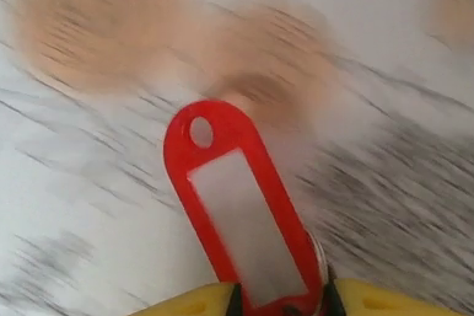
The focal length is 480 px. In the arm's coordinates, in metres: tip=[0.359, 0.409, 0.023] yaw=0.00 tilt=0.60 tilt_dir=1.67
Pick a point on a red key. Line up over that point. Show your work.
Red key: at (245, 219)
Spot straight below the gripper: (284, 303)
Offset right in the image ≈ -0.007 m
Offset up in the image ≈ 0.016 m
Image right, in the arm's axes = (cos(yaw), sin(yaw)) = (cos(0.00), sin(0.00)) = (1.000, 0.000)
Image up, in the arm's axes = (-sin(yaw), cos(yaw)) = (0.000, 1.000)
Move = offset right * image right + offset up * image up = -0.007 * (1.000, 0.000) + 0.016 * (0.000, 1.000) = (-0.007, 0.016) m
New position = tip + move = (0.359, 0.409) + (-0.007, 0.016) = (0.352, 0.425) m
Length of the move = sqrt((-0.007)^2 + 0.016^2) = 0.017 m
Lined up before the move (within 0.02 m)? 0.017 < 0.02, so yes
